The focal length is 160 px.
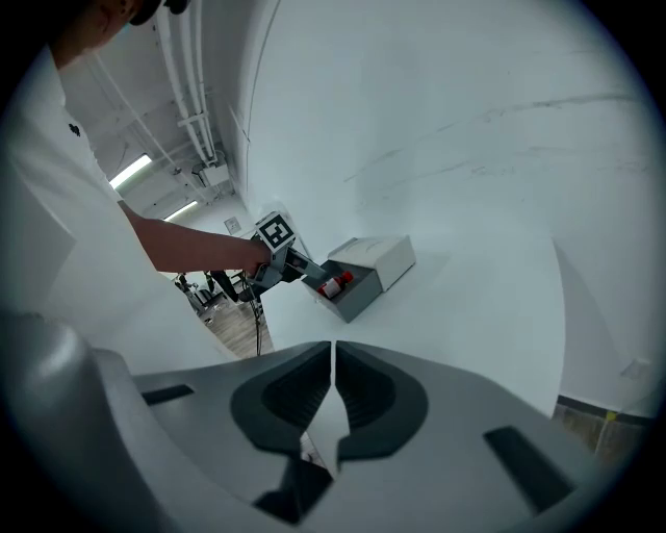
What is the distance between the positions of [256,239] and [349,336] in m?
0.26

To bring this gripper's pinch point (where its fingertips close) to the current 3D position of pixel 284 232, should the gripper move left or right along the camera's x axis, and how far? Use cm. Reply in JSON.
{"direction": "left", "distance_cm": 9.0}

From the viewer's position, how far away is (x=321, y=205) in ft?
3.08

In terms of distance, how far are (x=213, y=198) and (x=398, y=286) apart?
5.18 meters

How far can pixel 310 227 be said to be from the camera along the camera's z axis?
1.24m

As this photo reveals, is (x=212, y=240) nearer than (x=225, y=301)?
Yes

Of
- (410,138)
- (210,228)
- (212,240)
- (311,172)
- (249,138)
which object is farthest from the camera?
(210,228)

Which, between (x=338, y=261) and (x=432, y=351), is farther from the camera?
(x=338, y=261)

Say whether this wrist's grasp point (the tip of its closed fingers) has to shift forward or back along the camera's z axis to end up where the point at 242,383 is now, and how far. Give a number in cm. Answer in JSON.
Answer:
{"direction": "back", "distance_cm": 5.8}

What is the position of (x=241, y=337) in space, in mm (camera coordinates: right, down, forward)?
(-1165, 919, 1735)

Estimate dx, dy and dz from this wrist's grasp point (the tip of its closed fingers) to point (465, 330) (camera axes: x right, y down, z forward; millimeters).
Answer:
(193, 39, 68)

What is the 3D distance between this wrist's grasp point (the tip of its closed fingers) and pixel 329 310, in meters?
0.26

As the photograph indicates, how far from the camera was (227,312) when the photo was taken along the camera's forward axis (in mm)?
2715

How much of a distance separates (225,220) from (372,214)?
4829 millimetres

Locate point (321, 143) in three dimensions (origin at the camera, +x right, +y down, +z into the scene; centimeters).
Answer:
(-5.9, -57.6, 63.0)

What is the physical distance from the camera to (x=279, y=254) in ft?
0.99

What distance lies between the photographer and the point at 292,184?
108.3 centimetres

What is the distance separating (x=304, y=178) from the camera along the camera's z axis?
0.92 metres

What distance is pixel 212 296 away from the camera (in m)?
3.77

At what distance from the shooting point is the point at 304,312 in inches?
15.70

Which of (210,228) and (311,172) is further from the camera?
(210,228)

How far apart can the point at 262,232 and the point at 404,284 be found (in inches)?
12.19

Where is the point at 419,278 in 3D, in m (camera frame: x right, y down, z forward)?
(0.188, 0.028, 0.318)

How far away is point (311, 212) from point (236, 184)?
349.9 cm

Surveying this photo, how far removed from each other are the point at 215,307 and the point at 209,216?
8.477 feet

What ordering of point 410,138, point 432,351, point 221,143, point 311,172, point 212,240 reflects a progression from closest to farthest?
1. point 432,351
2. point 212,240
3. point 410,138
4. point 311,172
5. point 221,143

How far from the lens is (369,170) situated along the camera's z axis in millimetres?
529
